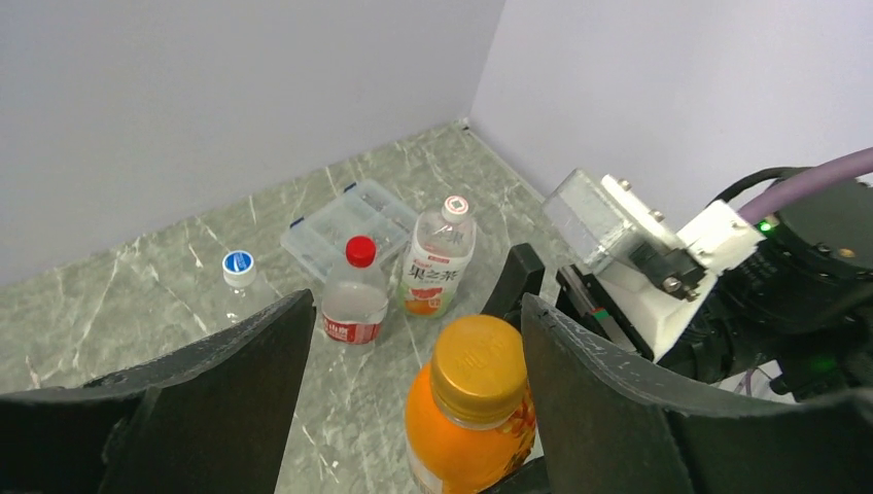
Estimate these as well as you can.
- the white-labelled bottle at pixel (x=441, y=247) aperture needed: 3.1 inches.
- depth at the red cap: 18.5 inches.
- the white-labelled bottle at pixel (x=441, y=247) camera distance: 22.0 inches.
